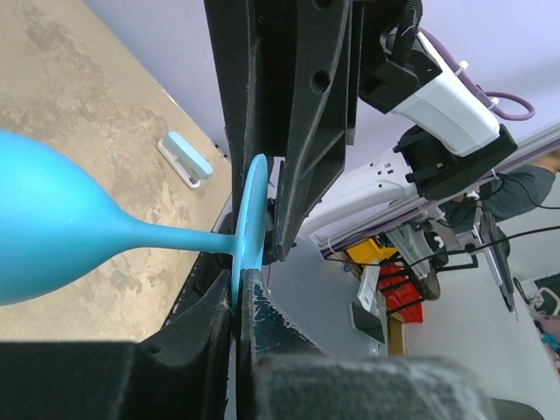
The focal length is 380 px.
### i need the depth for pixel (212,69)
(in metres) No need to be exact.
0.76 m.

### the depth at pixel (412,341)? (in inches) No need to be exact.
114 in.

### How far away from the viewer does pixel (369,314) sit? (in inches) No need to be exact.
38 in.

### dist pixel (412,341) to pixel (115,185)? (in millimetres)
2849 mm.

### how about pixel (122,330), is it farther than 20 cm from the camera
Yes.

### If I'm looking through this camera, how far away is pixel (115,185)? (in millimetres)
549 mm.

